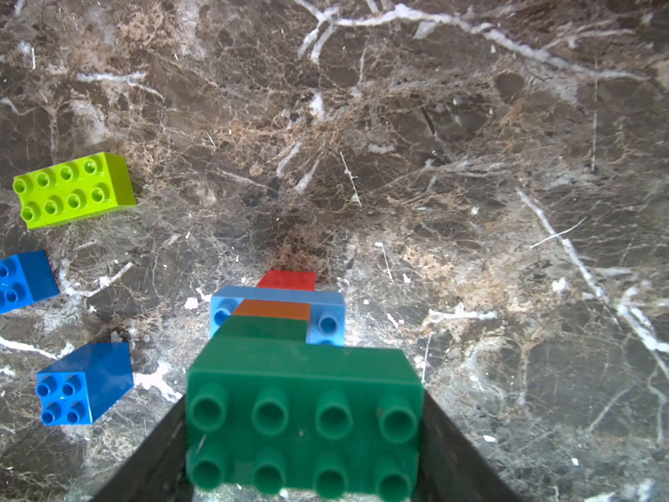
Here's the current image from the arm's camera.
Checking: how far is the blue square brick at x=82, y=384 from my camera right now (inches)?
Approximately 6.9 inches.
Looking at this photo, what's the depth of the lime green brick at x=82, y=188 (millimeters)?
It's 183 millimeters away.
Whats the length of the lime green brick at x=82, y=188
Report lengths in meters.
It comes to about 0.068 meters.
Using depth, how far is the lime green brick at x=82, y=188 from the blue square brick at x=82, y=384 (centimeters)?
~11.1 centimeters
